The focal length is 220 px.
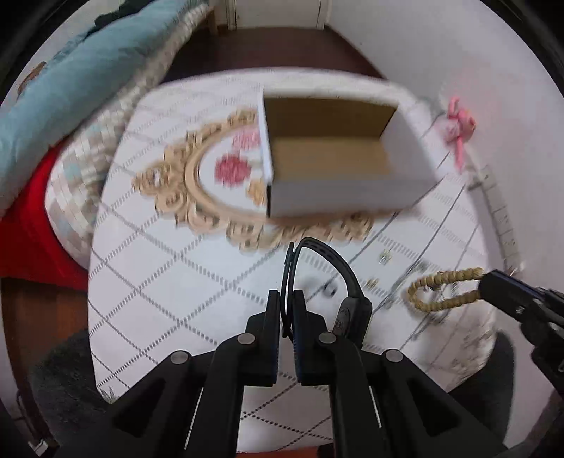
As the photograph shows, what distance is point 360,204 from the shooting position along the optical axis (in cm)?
21.0

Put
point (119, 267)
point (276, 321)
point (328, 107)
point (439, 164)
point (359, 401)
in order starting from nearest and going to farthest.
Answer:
1. point (359, 401)
2. point (276, 321)
3. point (119, 267)
4. point (328, 107)
5. point (439, 164)

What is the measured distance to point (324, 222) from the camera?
22.0 cm

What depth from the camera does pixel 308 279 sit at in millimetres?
201

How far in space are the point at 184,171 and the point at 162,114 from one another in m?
0.137

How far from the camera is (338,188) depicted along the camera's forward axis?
6.87 inches

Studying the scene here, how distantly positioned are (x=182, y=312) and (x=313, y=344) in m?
0.152

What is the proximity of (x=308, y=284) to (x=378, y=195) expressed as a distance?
0.109 metres

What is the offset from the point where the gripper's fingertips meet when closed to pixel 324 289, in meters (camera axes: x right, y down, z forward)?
(0.039, 0.013, 0.069)

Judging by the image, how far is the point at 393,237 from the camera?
0.222 metres

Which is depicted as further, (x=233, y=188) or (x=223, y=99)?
(x=223, y=99)

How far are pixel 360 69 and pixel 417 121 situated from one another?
4.064 ft

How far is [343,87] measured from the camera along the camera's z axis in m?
0.302

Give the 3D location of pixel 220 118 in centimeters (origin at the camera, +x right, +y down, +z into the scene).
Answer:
(-8.8, -16.7, 25.7)

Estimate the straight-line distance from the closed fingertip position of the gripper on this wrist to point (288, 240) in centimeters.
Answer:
8.8

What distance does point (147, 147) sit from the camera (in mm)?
236

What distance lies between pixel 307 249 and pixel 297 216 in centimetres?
3.5

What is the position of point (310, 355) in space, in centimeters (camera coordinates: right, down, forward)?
(1.0, 4.4, 7.4)

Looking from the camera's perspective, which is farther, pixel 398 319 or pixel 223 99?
pixel 223 99

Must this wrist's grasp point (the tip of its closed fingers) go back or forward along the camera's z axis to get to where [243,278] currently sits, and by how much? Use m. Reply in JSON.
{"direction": "forward", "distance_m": 0.067}

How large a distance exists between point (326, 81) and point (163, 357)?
46.3 centimetres

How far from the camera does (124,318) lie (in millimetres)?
172

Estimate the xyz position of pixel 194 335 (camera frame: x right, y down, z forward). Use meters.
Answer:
(-0.085, 0.090, 0.177)

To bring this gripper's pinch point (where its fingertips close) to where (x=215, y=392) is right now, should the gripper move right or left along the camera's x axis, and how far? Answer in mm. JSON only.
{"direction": "left", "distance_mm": 20}

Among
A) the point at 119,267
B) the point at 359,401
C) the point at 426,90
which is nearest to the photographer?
the point at 359,401

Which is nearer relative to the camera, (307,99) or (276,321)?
(276,321)

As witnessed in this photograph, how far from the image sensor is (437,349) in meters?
0.185
